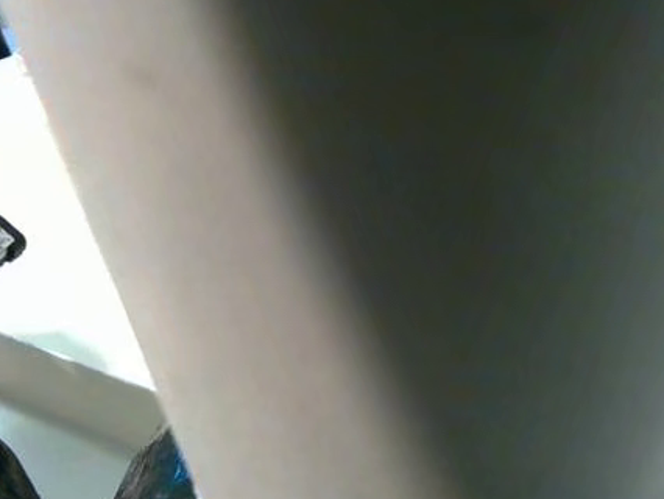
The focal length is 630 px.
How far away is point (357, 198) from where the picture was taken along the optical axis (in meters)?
0.042

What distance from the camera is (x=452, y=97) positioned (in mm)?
39

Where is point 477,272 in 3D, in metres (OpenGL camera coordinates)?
(0.010, -0.002, -0.044)

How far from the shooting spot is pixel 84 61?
0.044m

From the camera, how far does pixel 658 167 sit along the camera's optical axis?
4.3cm

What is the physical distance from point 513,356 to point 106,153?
34 millimetres

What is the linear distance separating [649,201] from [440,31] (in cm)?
2.0

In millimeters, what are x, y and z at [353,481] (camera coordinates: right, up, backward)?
(2, -20, -56)

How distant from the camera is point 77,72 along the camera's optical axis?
0.147 ft

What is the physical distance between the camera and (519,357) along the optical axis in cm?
4.8

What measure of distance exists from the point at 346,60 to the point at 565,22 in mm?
14

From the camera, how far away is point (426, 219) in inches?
1.67

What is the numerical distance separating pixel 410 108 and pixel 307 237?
0.037ft

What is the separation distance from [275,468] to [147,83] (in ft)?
0.116

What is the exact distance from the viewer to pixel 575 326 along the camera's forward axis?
48 millimetres

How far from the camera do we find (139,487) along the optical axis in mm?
68

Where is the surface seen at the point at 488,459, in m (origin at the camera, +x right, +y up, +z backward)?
(0.013, -0.017, -0.053)
